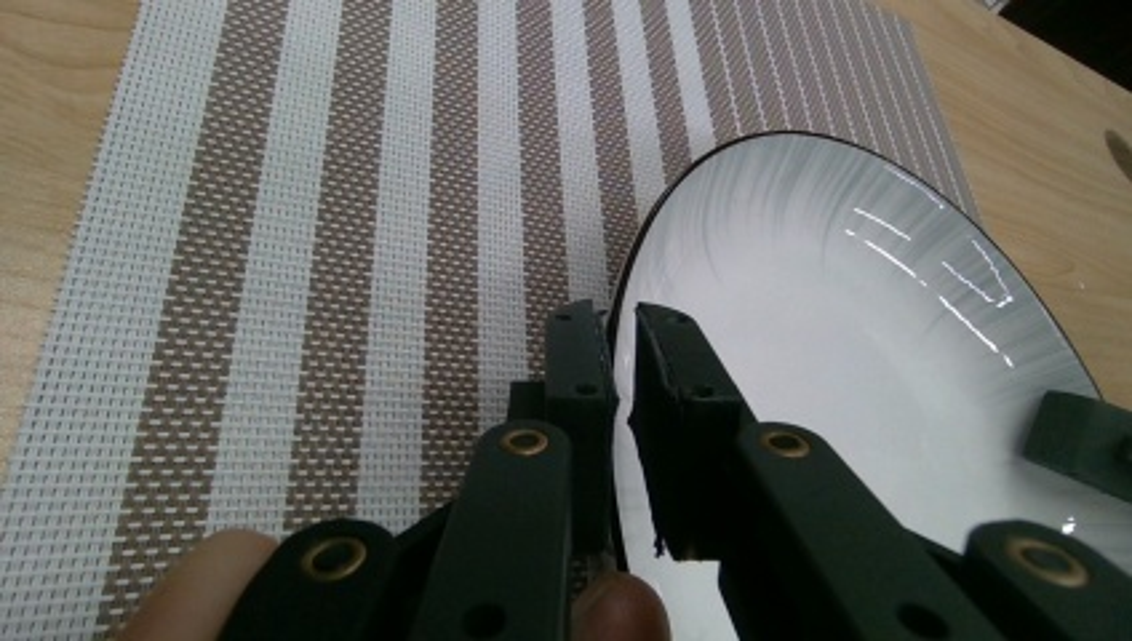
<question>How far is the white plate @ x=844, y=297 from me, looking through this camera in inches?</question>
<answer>7.0</answer>
